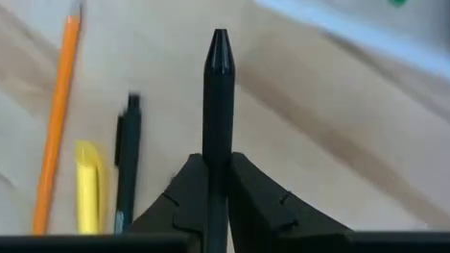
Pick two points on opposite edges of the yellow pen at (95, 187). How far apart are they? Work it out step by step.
Real span ≈ 1.6 cm
Edges: (76, 187), (106, 187)
Span in pixels = 106 − 76 = 30 px
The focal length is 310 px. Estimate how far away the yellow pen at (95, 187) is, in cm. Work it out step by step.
Depth = focal length × real span ÷ span in pixels = 310 × 1.6 ÷ 30 = 16.5 cm
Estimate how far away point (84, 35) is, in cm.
17.9
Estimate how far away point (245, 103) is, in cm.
16.3
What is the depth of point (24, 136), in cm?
19.1
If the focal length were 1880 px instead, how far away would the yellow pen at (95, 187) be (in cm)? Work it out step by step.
Depth = focal length × real span ÷ span in pixels = 1880 × 1.6 ÷ 30 = 100.3 cm
